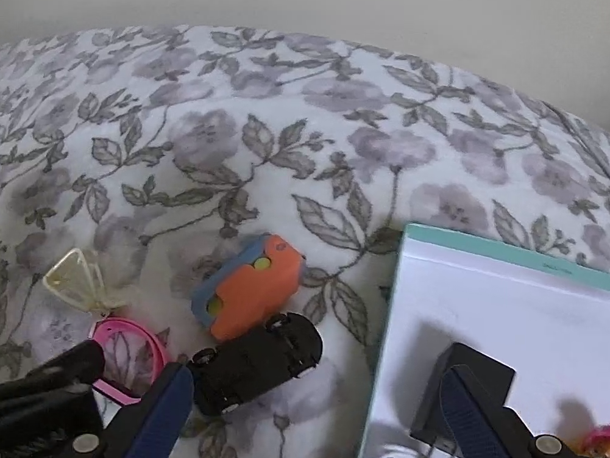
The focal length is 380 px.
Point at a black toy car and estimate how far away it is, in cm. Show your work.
Position in the image: (277, 350)
Edge pixels: (241, 335), (268, 391)
Span in pixels = √((268 − 241)² + (391 − 335)²) = 62 px
Physical span ≈ 3.3 cm
Distance = focal length × physical span / span in pixels = 380 × 3.3 / 62 = 20.2 cm
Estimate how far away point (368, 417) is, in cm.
16.7
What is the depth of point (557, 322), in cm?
22.1
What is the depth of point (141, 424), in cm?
7.7
